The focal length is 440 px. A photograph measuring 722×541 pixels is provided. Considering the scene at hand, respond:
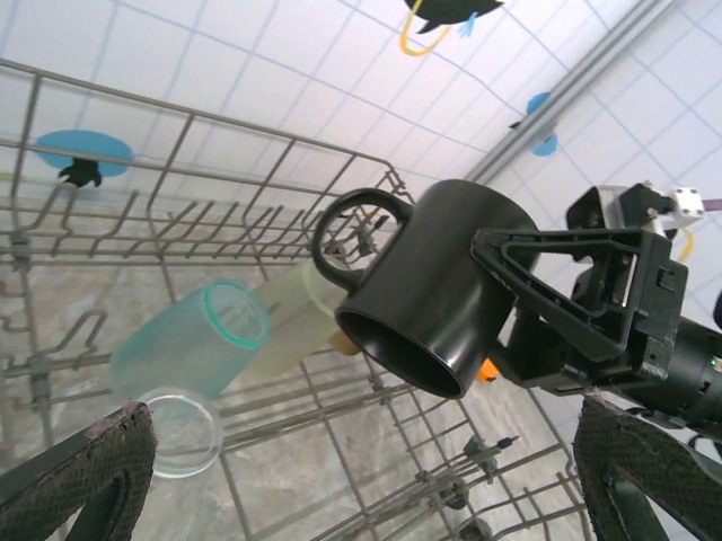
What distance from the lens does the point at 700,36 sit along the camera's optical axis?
625 millimetres

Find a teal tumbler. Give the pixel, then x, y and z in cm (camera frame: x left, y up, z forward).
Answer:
(191, 345), at (10.6, -4.6, 27.8)

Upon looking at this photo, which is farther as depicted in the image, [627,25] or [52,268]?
[627,25]

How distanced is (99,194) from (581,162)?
71.4 centimetres

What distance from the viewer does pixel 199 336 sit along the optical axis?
0.276 m

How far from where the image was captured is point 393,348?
0.268m

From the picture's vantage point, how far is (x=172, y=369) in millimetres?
284

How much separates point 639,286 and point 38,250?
1.449 feet

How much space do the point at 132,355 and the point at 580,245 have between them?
281 millimetres

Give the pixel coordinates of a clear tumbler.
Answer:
(181, 428)

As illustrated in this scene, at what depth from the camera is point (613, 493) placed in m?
0.083

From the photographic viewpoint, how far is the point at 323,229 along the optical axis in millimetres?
259

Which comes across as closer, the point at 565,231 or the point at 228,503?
the point at 565,231

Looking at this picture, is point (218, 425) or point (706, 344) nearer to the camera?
point (706, 344)

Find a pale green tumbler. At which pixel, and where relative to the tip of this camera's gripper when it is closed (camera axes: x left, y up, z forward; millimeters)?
(288, 328), offset (57, -11, 249)

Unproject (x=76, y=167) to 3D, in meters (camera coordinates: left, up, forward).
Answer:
(0.299, 0.111, 0.462)

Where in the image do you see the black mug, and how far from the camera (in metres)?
(433,287), 0.214 metres

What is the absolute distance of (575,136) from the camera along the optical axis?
0.740 metres

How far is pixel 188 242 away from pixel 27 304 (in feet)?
0.610

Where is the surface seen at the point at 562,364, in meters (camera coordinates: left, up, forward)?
(-0.111, -0.050, 0.241)

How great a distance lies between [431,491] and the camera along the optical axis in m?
0.463
